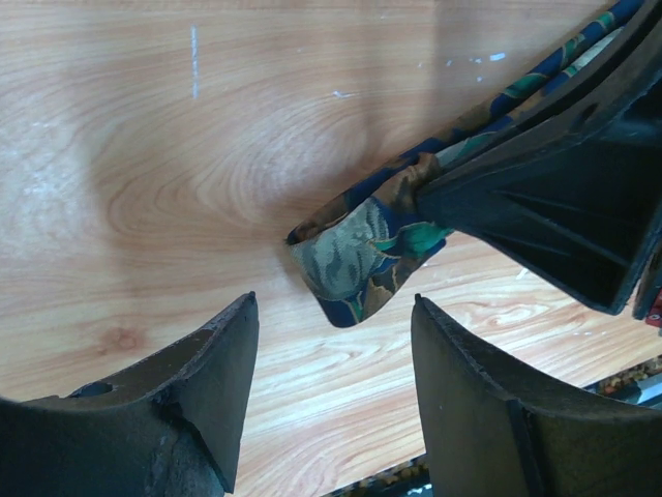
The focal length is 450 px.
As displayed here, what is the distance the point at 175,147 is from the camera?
158mm

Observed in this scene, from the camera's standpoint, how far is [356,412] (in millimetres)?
228

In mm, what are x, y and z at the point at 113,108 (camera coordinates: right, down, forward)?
(-71, -46, 147)

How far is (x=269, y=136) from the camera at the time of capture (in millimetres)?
170

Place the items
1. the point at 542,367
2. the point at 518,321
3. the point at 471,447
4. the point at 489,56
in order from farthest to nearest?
the point at 542,367, the point at 518,321, the point at 489,56, the point at 471,447

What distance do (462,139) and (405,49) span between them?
0.046 meters

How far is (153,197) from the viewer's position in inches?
6.31

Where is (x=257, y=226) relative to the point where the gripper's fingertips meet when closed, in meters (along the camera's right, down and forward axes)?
(-0.031, -0.028, 0.029)

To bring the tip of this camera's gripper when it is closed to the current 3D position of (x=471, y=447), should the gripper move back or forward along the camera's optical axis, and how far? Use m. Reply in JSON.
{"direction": "back", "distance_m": 0.067}

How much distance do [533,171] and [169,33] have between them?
4.89 inches

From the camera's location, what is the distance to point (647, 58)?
0.091 metres

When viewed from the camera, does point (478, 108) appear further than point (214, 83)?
Yes

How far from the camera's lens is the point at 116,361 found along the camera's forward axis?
0.172 metres

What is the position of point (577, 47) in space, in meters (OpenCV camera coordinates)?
(0.116, -0.095, 0.207)

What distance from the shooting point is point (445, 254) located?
0.725 feet

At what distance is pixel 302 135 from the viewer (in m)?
0.175

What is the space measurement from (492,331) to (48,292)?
0.706ft

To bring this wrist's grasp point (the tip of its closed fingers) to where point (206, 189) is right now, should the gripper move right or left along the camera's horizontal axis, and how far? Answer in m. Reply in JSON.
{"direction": "left", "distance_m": 0.047}

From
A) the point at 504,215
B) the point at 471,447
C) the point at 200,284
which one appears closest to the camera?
the point at 471,447

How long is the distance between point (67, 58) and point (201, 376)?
0.375ft

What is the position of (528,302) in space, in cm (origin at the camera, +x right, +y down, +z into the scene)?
(11.4, 3.2, 25.6)

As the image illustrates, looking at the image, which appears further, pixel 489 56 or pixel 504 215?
pixel 489 56

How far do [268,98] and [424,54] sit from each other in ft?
0.230

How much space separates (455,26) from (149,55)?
12.3 centimetres

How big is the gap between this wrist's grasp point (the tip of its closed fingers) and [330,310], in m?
0.023

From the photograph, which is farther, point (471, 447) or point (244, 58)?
point (244, 58)

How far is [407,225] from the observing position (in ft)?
0.576
